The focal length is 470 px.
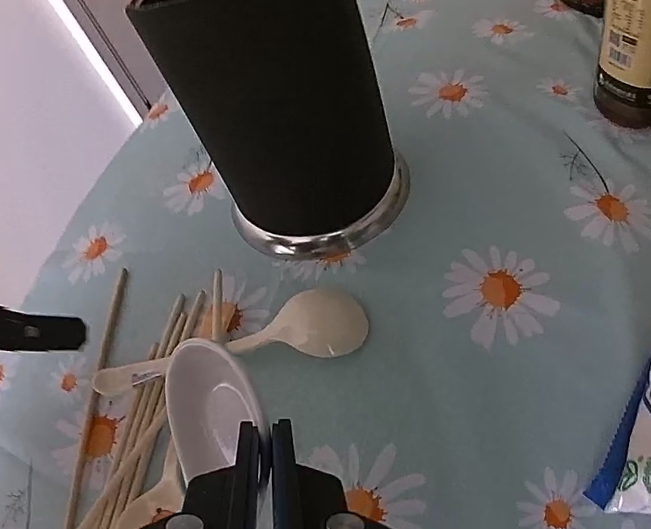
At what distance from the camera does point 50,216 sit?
144.6cm

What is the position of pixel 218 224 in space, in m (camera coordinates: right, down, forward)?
(-0.074, -0.029, 0.317)

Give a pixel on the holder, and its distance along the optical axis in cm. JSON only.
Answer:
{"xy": [274, 101], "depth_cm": 20.1}

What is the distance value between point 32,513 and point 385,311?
244 mm

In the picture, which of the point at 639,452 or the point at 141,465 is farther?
the point at 141,465

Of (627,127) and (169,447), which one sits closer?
(169,447)

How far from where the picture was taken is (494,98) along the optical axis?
33.2 cm

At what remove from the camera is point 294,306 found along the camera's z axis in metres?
0.241

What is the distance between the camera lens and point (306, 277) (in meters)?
0.270

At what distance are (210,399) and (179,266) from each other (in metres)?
0.187

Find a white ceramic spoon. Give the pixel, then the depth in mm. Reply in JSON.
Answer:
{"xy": [213, 396], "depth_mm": 130}

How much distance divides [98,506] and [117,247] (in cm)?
19.8

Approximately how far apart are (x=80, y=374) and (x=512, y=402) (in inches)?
10.13

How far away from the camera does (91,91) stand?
4.995ft

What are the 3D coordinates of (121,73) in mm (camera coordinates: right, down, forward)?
(-744, -754, 1550)

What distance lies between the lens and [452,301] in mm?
239

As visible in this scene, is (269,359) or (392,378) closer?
(392,378)

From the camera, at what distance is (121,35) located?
54.92 inches

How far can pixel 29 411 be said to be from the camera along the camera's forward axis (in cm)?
25.9
